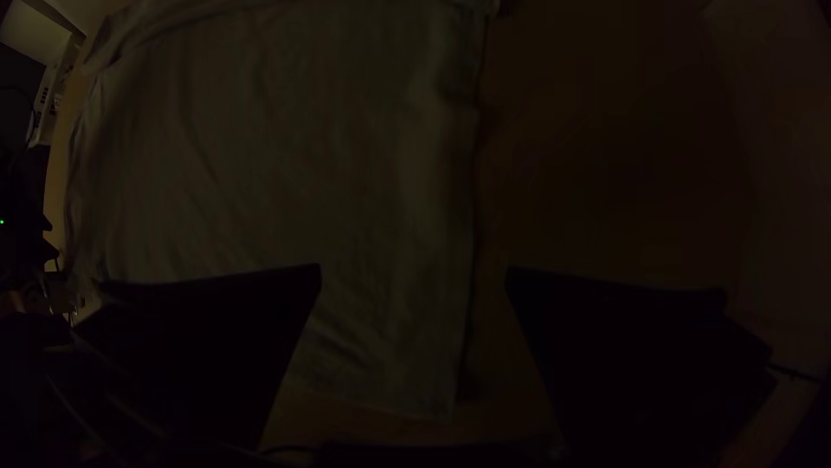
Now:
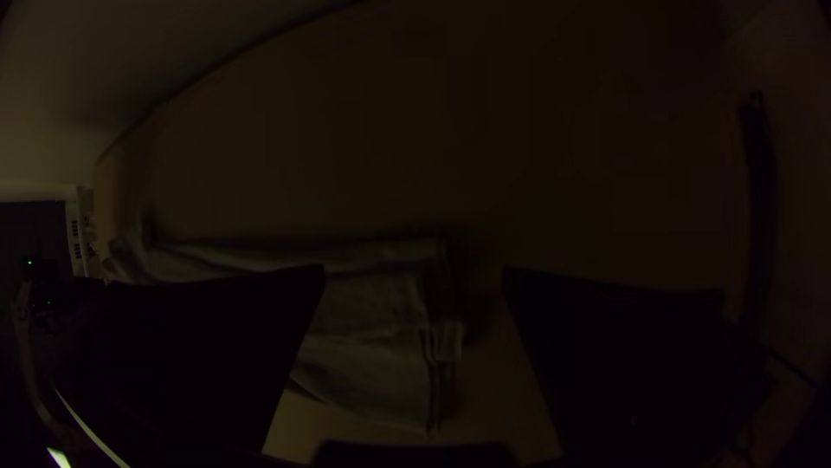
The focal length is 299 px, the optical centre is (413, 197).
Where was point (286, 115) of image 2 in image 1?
out of view
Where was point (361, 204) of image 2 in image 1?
out of view
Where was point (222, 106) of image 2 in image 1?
out of view
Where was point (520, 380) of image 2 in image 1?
[559, 61]
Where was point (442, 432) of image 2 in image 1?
[462, 129]
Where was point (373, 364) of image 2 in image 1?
[397, 17]
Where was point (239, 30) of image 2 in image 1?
out of view
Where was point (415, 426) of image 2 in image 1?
[425, 111]
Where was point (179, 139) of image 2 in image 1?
out of view
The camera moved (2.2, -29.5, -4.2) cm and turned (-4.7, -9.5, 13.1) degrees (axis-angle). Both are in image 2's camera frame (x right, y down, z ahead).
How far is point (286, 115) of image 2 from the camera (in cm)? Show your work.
Same point in image 1: out of view, so can't triangulate
Depth ~ 24.9 cm
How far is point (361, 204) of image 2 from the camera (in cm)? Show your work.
Same point in image 1: out of view, so can't triangulate
Depth ~ 23.1 cm
